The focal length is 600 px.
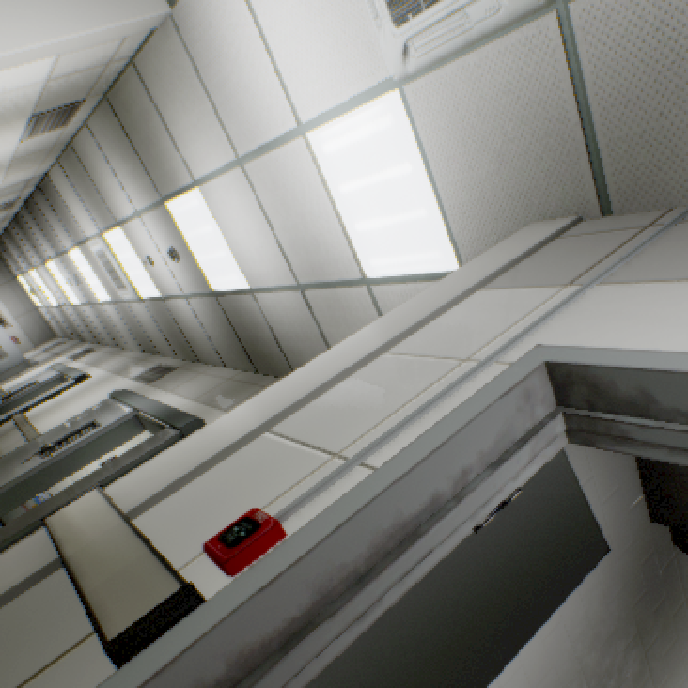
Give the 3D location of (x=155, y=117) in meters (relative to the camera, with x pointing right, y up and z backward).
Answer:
(-1.54, 1.84, -5.72)

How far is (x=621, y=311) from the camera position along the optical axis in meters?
1.61

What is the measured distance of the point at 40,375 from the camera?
13.8 metres

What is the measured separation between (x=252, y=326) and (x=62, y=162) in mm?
4096

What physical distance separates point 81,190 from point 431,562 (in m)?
8.67

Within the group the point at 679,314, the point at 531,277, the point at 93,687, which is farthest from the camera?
the point at 531,277

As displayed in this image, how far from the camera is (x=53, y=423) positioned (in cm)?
924

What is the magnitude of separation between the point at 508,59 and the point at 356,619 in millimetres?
2318

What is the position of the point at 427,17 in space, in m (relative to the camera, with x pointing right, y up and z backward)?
(0.38, 1.35, -2.78)

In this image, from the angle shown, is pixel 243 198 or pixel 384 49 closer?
pixel 384 49

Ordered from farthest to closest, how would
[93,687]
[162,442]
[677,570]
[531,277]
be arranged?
1. [162,442]
2. [677,570]
3. [531,277]
4. [93,687]

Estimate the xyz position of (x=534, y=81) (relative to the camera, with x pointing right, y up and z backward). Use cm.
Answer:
(78, 103, -254)

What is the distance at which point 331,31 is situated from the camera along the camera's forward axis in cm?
339

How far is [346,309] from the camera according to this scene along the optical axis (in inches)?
186

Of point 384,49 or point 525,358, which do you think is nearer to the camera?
point 525,358

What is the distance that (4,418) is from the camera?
1080 cm

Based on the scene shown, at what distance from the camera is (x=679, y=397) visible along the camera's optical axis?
118 cm

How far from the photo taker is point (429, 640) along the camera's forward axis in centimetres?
130

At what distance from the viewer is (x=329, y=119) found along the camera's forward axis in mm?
3782

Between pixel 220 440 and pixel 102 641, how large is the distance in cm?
84

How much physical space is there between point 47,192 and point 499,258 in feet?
31.5

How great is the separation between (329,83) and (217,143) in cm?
169

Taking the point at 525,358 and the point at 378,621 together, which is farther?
the point at 525,358
